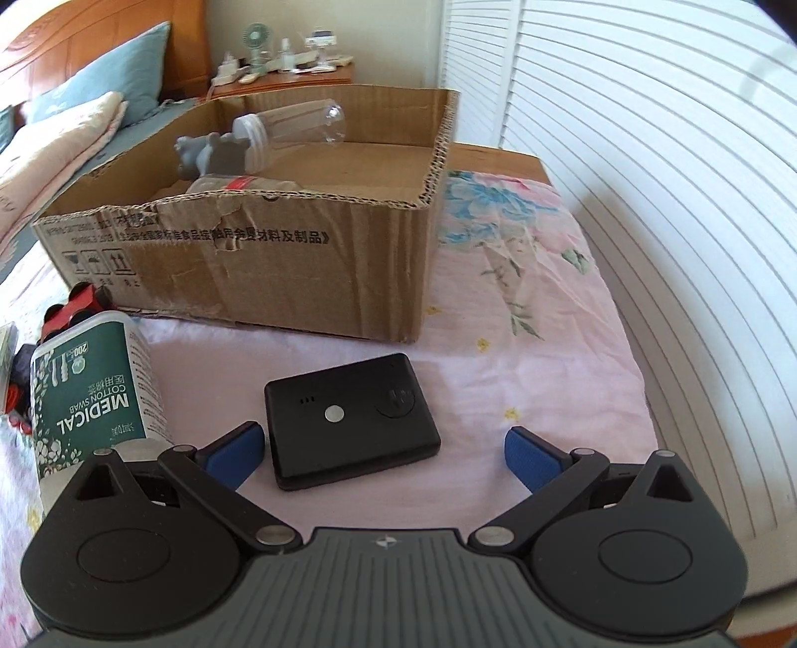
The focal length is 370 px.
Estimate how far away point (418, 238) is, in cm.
12.8
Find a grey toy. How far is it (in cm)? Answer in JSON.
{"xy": [217, 154], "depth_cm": 22.1}
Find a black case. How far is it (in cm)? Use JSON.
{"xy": [386, 428], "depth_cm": 14.6}
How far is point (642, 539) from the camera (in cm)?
4.5
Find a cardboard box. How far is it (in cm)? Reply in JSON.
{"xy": [338, 259], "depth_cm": 14.0}
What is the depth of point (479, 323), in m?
0.19
